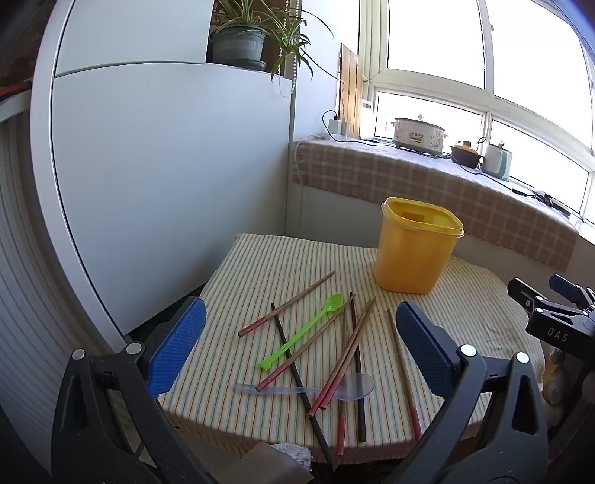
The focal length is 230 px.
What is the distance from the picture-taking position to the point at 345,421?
176 millimetres

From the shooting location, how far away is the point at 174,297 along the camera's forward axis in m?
0.469

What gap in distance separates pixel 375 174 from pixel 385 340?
0.415 meters

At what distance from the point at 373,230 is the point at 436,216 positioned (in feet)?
0.788

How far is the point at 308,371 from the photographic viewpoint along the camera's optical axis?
0.779ft

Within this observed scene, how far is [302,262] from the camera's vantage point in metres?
0.435

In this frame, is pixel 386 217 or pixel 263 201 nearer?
pixel 386 217

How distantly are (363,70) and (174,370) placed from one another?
4.569 feet

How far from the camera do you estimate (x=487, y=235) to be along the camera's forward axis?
43.0 cm

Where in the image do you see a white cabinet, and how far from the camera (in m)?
(167, 168), 0.367 m

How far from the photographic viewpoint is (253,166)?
0.567 meters

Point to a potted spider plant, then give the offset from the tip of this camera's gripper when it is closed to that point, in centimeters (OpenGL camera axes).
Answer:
[245,41], offset (-12.4, 49.1, -25.5)

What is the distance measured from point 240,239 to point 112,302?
0.317 meters

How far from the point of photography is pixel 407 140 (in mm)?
860

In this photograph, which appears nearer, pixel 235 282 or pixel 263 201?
pixel 235 282

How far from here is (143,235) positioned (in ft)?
1.196

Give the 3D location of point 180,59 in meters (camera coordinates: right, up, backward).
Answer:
(-0.216, 0.322, -0.286)

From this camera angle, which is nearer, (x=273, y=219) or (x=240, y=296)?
(x=240, y=296)

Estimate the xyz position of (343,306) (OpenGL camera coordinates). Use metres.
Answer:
(0.068, -0.107, -0.330)
